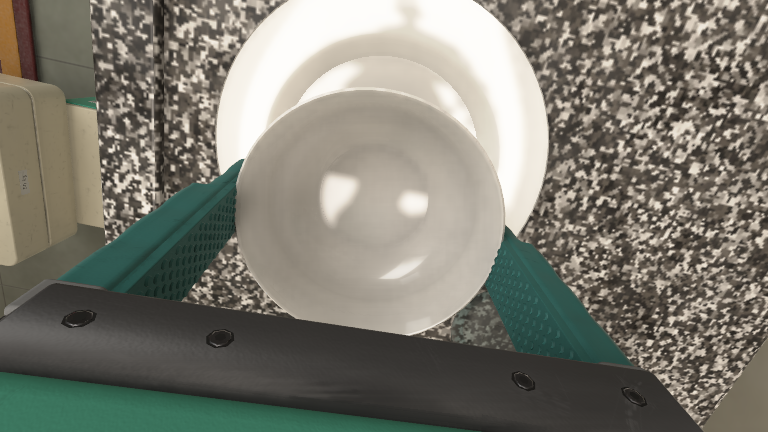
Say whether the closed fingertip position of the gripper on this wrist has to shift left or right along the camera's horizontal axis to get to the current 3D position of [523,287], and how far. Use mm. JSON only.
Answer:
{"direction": "right", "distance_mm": 61}

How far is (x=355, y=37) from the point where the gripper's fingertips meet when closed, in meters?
0.134

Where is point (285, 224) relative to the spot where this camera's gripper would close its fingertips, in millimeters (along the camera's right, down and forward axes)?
(-43, 12, -7)

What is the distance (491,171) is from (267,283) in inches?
4.55

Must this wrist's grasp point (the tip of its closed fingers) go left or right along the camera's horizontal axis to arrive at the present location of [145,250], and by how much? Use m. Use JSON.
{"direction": "left", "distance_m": 0.057}

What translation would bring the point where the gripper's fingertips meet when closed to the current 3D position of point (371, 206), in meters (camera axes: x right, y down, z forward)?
(0.002, 0.003, 0.000)

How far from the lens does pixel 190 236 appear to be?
4.75 inches

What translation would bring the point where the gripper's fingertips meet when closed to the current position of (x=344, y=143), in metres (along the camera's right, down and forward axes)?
(-0.011, -0.030, -0.014)

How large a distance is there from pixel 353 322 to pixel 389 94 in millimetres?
114

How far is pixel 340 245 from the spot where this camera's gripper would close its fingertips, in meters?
0.030

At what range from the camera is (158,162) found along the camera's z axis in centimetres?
31.3

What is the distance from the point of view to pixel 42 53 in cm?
116.2

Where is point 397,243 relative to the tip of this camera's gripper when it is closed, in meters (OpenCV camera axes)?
(0.017, 0.024, 0.008)

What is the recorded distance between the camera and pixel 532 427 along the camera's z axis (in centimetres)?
6.5

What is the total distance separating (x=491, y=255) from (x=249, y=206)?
0.372 ft

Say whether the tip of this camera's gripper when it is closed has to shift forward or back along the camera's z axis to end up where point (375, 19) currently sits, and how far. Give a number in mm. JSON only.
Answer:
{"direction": "forward", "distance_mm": 54}

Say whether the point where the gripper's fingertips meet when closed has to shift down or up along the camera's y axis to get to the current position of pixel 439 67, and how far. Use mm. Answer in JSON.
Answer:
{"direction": "up", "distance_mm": 102}

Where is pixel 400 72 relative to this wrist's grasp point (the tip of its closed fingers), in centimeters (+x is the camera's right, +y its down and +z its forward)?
(2.2, -10.1, 7.6)

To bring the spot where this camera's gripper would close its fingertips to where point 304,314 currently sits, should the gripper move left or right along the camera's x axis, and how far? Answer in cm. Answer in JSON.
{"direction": "left", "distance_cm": 3.0}

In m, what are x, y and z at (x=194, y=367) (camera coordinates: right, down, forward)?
(-0.031, 0.025, 0.062)
